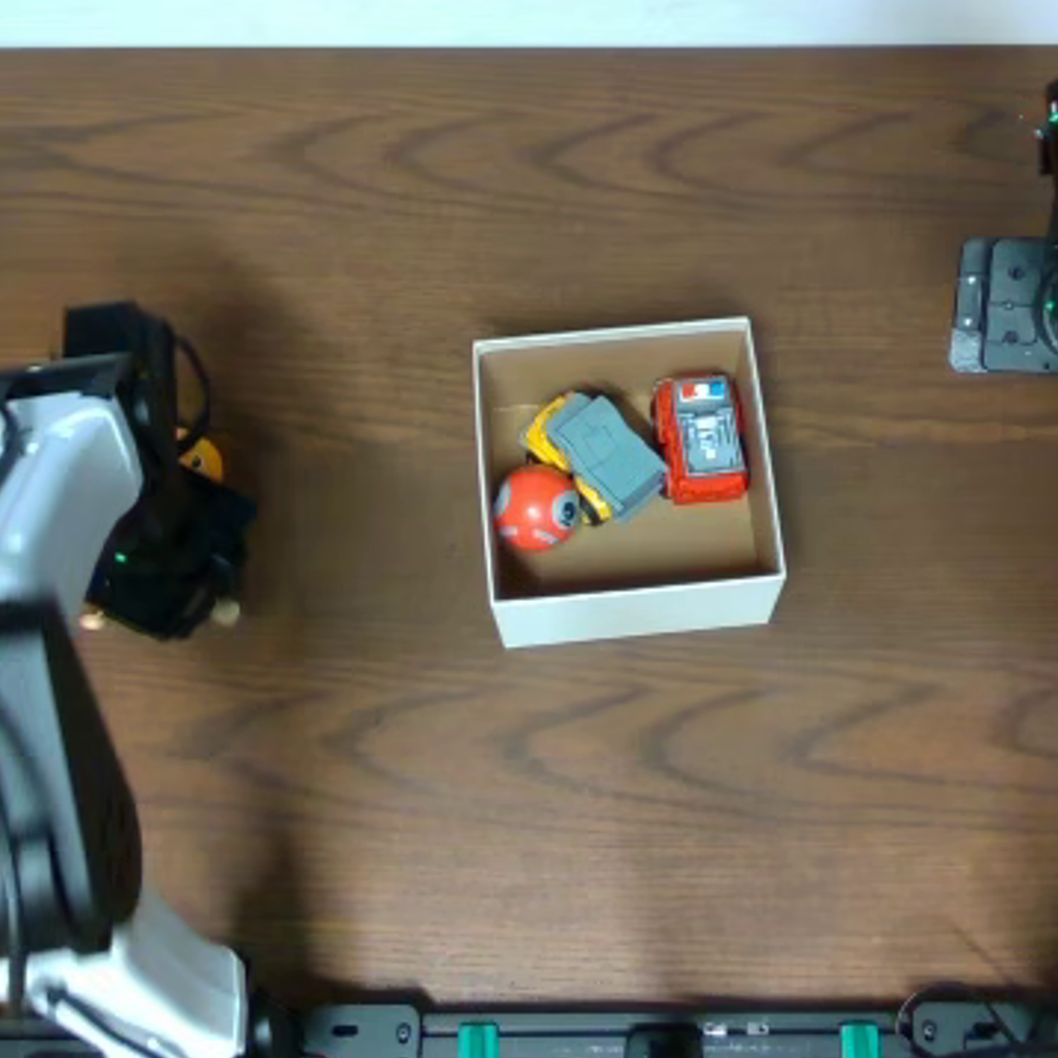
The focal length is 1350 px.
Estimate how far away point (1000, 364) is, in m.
0.677
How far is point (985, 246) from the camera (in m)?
0.690
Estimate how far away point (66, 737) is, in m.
0.464
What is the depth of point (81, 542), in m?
0.570
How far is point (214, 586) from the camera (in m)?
0.812
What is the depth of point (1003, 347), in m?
0.676
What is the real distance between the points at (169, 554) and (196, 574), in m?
0.040
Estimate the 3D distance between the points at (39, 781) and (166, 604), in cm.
34.5
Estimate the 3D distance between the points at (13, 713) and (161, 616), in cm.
34.1
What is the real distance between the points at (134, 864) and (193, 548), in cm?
29.1
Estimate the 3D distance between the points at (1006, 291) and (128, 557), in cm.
49.3
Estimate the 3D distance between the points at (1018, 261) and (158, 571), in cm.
49.6
